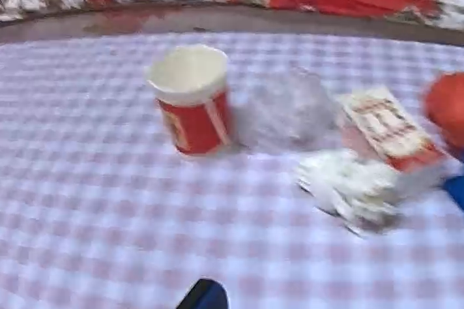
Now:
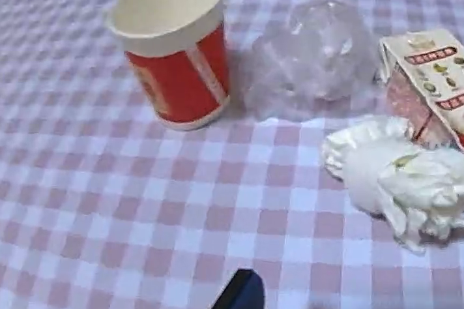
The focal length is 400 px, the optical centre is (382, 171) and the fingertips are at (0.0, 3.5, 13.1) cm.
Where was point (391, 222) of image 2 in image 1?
[342, 214]
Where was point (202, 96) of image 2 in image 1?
[211, 136]
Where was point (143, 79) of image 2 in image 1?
[170, 122]
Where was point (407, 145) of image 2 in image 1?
[350, 163]
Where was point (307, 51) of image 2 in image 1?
[284, 106]
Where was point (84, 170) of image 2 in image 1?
[118, 187]
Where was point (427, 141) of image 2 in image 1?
[366, 163]
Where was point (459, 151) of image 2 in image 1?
[386, 166]
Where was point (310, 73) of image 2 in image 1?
[287, 122]
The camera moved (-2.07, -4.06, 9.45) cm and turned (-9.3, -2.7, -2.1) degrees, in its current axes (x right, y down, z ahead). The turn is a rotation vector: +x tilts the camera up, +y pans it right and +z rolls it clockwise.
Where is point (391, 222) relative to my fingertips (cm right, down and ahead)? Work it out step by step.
In image 1: (342, 214)
Lens distortion: small
With the camera's turn undone = (342, 214) rotated by (9.3, 2.7, 2.1) degrees = (361, 148)
Shift in y = 148 - 222 = -74 px
Pixels from centre = 148 - 171 = -23 px
Depth = (focal length * move down - pixels from centre * move ahead) / shift = (400 * (-4.06) - (-23) * 9.45) / (-74) = (-1624 - (-217.35)) / (-74) = -1406.65 / (-74) = 19.0 cm
Right of the camera = (x - centre x) * depth / focal length = (391 - 382) * 19.0 / 400 = 0.4 cm
Down from the camera = (y - centre y) * depth / focal length = (222 - 171) * 19.0 / 400 = 2.4 cm
From the fingertips = (right, down, depth) - fingertips = (0.4, 2.4, 19.0) - (0.0, 3.5, 13.1) = (0.4, -1.1, 5.9) cm
Between the fingers? no
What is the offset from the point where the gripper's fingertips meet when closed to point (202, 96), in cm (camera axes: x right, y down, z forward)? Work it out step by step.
In image 1: (211, 136)
Lens distortion: too large to triangulate
Estimated depth ≈ 21.3 cm
Right of the camera ≈ -10.5 cm
Down from the camera ≈ -4.3 cm
From the fingertips = (right, down, depth) - fingertips = (-10.5, -4.3, 21.3) - (0.0, 3.5, 13.1) = (-10.5, -7.8, 8.2) cm
Between the fingers? no
